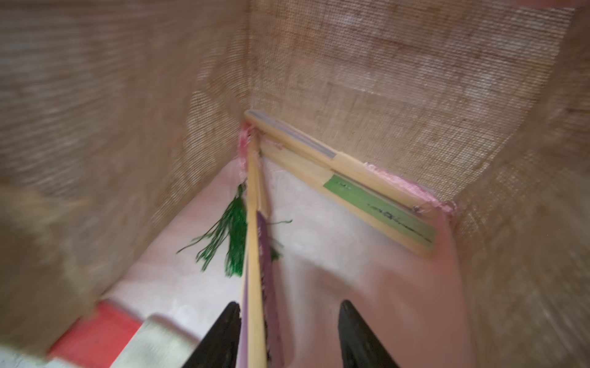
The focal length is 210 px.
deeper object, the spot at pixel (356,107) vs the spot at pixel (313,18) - the spot at pixel (356,107)
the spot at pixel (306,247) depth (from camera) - 194 mm
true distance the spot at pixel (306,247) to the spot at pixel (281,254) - 24 mm
